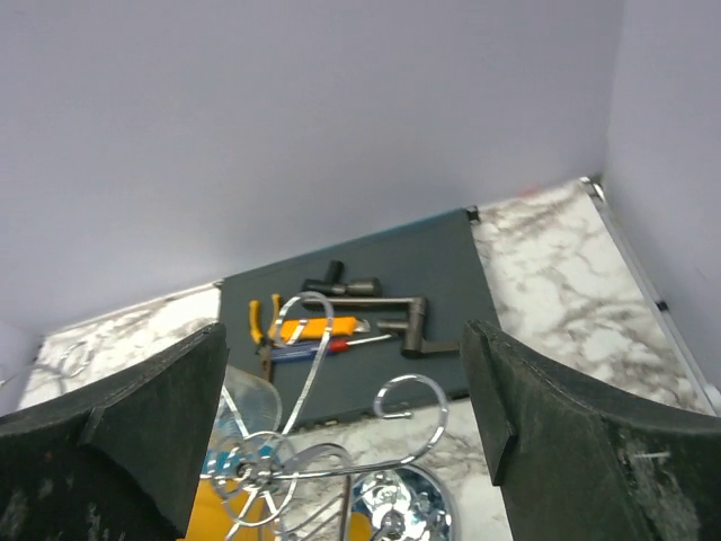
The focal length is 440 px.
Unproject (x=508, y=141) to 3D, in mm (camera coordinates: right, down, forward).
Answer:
(212, -194, 646)

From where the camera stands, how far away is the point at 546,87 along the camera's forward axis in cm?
58.0

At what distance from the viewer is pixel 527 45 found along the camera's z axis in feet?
1.75

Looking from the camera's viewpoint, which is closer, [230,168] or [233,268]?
[230,168]

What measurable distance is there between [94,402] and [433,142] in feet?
2.01

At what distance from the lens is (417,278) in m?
0.66

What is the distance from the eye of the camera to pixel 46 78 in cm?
52.5

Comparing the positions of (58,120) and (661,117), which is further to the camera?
(58,120)

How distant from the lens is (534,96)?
0.59 m

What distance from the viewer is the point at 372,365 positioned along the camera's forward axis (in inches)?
23.84

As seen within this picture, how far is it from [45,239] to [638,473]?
0.90 metres

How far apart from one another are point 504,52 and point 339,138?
236 millimetres

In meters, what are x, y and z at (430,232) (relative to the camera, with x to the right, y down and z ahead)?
(0.106, -0.065, 0.699)

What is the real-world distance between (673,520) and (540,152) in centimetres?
68.8

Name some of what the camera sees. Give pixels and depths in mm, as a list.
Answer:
- dark mat [451, 263]: 654 mm

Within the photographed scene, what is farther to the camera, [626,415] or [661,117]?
[661,117]

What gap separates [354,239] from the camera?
75.5cm

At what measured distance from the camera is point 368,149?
63.8cm
